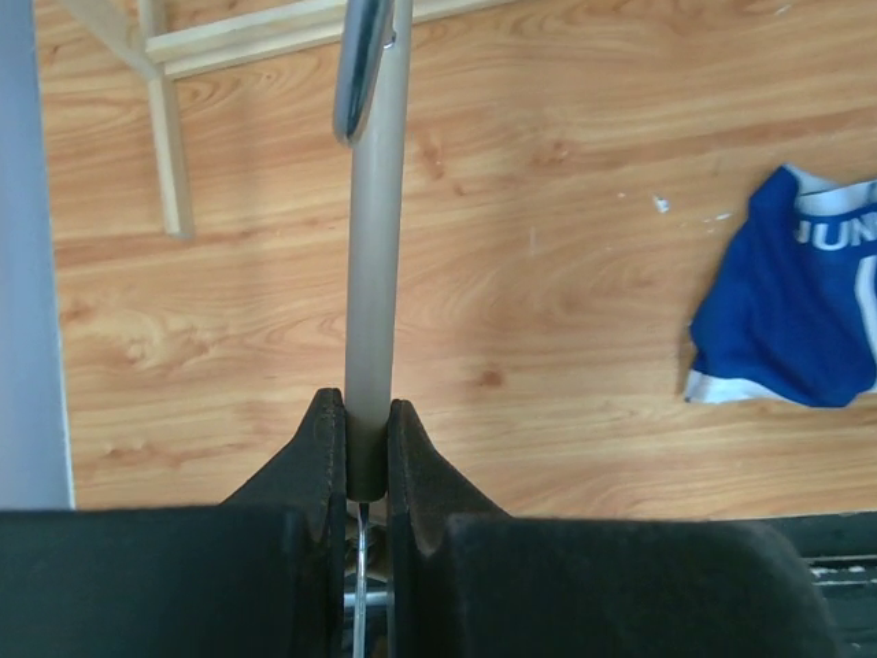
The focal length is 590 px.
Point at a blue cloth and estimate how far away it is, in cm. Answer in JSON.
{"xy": [821, 321], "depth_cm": 36.4}
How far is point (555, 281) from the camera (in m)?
0.428
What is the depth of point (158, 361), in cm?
47.2
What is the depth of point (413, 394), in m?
0.441
